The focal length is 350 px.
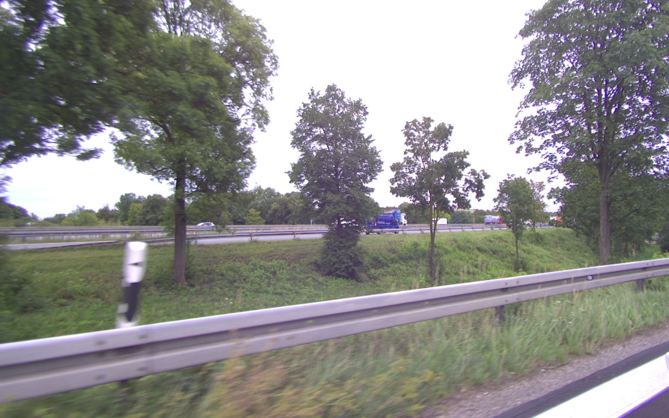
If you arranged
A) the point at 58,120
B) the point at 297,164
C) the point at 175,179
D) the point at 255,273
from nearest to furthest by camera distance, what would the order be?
the point at 58,120 → the point at 175,179 → the point at 255,273 → the point at 297,164

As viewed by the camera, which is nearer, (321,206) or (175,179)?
(175,179)

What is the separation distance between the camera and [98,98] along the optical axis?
15.9 ft

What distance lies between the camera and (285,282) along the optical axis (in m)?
19.2

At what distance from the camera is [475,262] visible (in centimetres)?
3586

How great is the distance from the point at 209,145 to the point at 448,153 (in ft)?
60.7

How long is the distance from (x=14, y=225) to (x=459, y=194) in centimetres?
2620

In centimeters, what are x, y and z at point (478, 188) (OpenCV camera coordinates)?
(1097, -146, 2681)

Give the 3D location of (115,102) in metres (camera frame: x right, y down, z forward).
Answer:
(-2.98, -1.40, 4.90)

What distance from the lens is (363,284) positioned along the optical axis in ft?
73.4

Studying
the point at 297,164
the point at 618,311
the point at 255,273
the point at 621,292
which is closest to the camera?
the point at 618,311

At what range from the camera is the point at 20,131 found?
527 cm

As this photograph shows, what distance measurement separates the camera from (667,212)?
16.6 metres

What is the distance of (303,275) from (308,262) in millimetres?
2548

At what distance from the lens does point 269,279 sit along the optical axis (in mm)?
19729

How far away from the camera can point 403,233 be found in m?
38.8

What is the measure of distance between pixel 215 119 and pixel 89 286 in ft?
40.0

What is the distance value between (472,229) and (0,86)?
54193 millimetres

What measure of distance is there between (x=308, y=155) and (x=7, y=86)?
18.1 meters

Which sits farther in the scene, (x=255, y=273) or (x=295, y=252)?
(x=295, y=252)

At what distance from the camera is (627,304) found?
16.9 ft

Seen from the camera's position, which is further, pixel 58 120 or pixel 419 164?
pixel 419 164

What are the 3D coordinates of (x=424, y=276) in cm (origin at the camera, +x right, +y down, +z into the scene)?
(651, 470, 2543)
